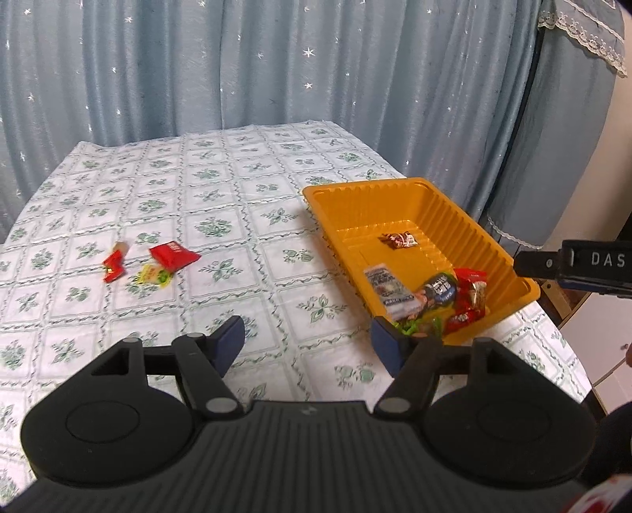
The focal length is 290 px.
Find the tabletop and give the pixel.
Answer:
[198, 205]

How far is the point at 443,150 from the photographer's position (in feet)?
3.941

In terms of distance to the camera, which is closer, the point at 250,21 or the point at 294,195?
the point at 294,195

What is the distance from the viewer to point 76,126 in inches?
23.38

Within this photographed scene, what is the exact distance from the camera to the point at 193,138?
69.4 cm

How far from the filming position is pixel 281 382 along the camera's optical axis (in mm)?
257

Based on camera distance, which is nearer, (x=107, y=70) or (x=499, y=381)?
(x=499, y=381)

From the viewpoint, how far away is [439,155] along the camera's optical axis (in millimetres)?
1217

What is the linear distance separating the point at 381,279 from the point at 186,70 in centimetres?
70.3

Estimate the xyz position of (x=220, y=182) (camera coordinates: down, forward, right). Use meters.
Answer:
(-0.124, 0.519, -0.162)

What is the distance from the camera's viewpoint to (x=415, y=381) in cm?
7.0

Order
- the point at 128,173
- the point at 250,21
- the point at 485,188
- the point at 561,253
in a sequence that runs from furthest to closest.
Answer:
the point at 485,188, the point at 250,21, the point at 128,173, the point at 561,253

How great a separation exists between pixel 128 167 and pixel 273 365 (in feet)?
1.824

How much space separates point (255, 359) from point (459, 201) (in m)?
1.385

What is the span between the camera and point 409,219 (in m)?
0.471

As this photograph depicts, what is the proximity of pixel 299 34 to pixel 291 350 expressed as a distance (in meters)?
0.807

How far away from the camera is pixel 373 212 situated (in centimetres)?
44.4

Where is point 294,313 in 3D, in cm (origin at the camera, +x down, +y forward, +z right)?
(7.0, 32.1, -1.5)
